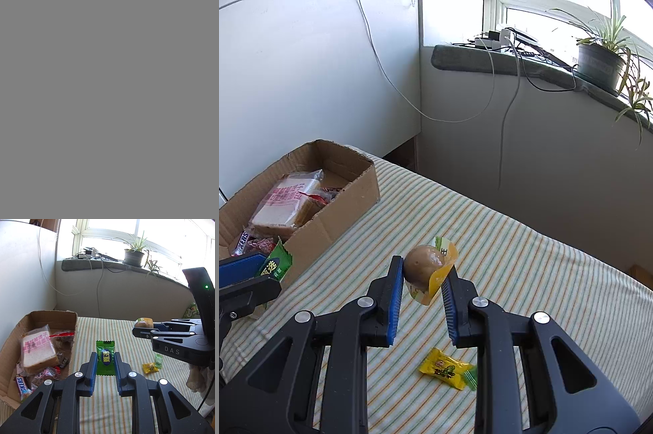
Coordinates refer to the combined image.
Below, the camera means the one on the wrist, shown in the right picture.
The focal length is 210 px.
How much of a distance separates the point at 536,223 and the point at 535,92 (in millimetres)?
410

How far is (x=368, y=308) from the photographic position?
0.236 ft

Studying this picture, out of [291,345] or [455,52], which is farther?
[455,52]

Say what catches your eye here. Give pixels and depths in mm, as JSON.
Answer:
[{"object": "orange wrapper", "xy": [440, 278], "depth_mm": 92}]

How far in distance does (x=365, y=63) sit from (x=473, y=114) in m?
0.324

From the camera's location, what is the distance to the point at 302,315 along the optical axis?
6.0cm

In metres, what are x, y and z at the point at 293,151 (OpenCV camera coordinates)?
(-0.240, -0.112, 0.276)

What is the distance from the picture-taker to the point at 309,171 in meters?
0.315

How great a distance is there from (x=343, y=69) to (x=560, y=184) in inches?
24.47

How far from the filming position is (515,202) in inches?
25.05

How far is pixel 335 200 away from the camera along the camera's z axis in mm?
204

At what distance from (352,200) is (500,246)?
190mm

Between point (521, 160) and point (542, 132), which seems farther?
point (521, 160)

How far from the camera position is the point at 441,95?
1.790 feet

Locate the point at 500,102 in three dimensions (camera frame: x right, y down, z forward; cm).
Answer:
(17.5, -29.9, 46.4)

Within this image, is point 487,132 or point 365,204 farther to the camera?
point 487,132

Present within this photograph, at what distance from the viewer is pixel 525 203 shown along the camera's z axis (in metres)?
0.613

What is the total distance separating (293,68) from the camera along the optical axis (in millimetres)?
230
